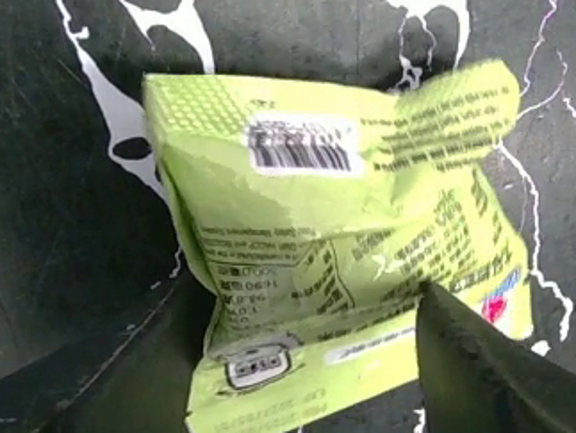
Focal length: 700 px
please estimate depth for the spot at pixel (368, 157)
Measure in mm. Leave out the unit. 126
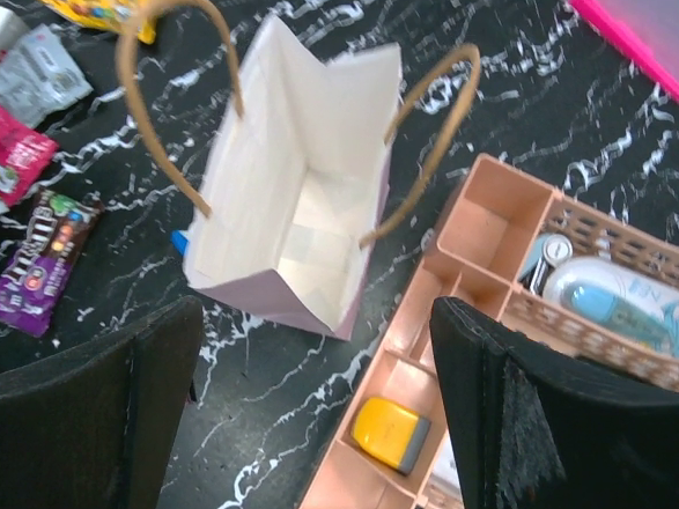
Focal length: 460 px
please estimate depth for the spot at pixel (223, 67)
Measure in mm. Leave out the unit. 456
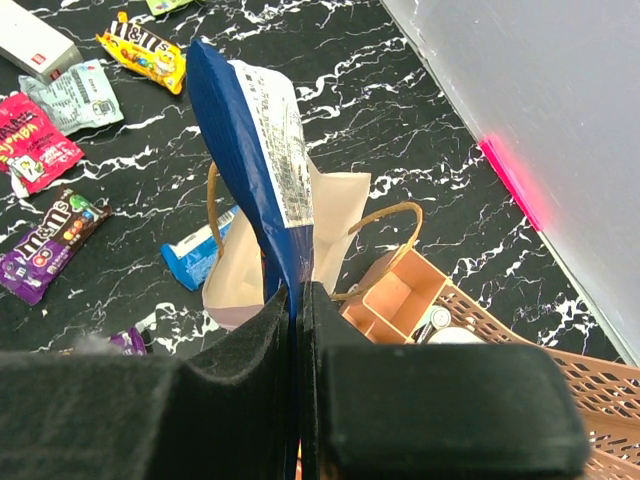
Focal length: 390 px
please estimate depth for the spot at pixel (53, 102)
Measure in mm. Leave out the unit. 449
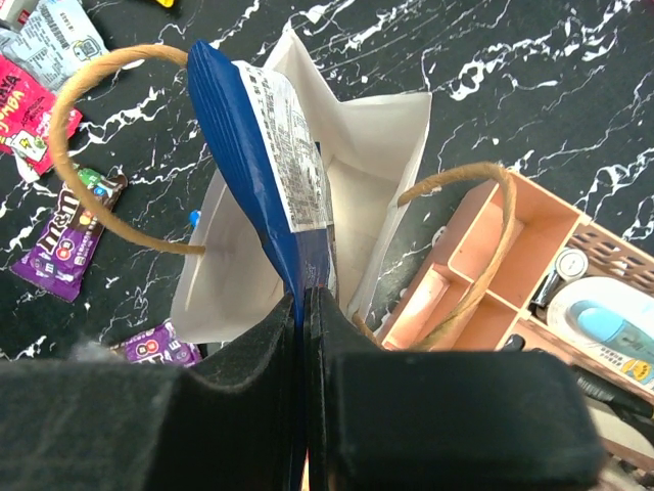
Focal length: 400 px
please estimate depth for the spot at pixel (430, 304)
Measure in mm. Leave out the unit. 363
